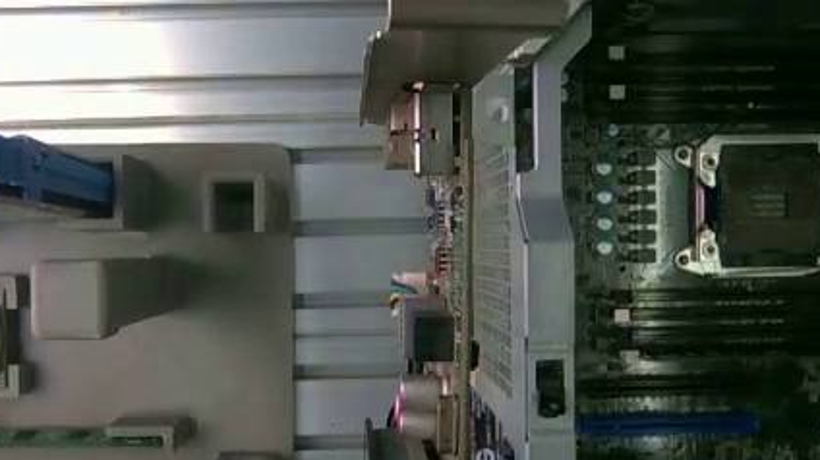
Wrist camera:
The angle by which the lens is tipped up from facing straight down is 4°.
